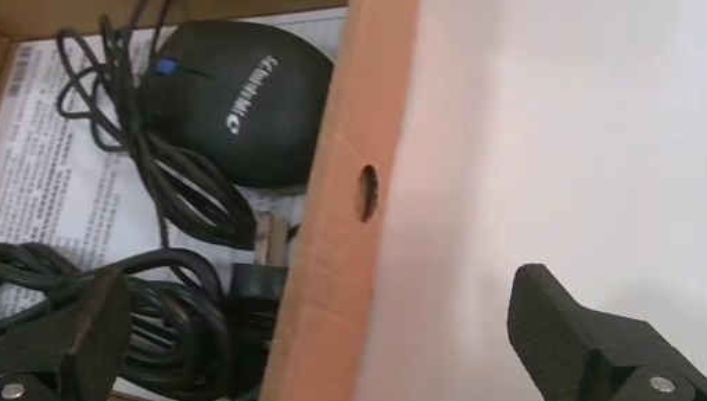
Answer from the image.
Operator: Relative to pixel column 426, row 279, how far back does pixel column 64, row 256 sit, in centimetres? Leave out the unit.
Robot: 5.7
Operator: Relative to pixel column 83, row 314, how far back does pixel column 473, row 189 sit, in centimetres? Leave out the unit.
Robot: 9.3
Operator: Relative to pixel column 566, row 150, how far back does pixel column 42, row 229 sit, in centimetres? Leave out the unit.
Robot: 7.0
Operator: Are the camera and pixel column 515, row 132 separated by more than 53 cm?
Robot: No
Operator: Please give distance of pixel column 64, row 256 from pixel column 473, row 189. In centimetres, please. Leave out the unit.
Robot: 18.3
